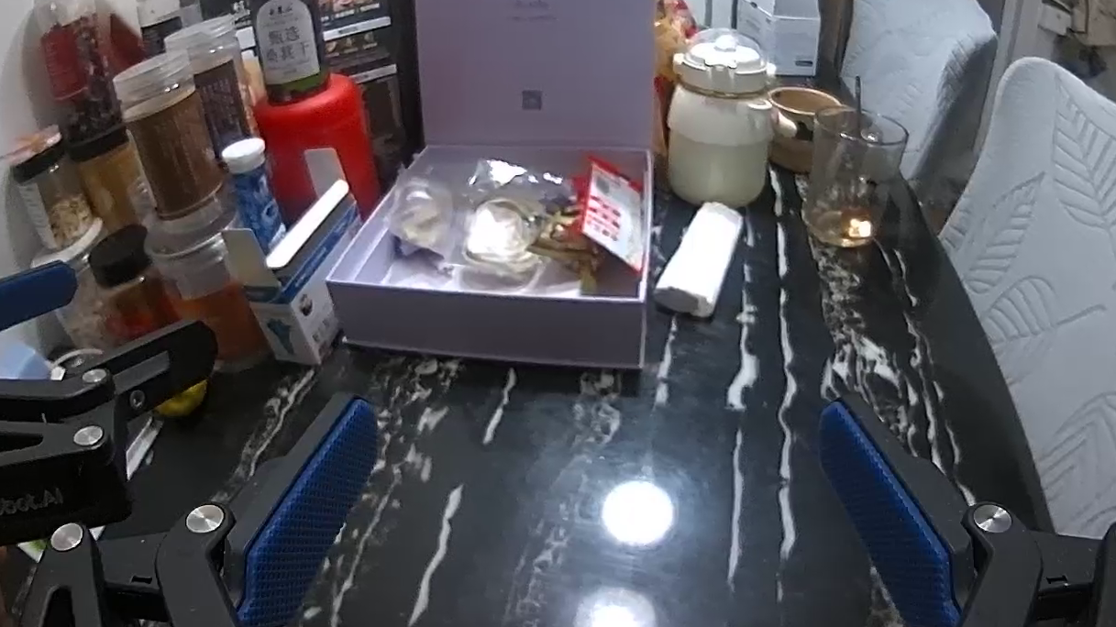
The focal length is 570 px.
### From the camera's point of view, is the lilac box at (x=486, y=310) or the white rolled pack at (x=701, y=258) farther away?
I think the white rolled pack.

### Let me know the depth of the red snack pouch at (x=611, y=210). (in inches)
About 16.6 in from the camera.

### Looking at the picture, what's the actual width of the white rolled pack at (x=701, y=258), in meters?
0.044 m wide.

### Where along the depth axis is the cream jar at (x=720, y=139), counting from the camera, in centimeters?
About 48.1 cm from the camera.

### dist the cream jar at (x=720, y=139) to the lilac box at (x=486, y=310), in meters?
About 0.255 m apart.

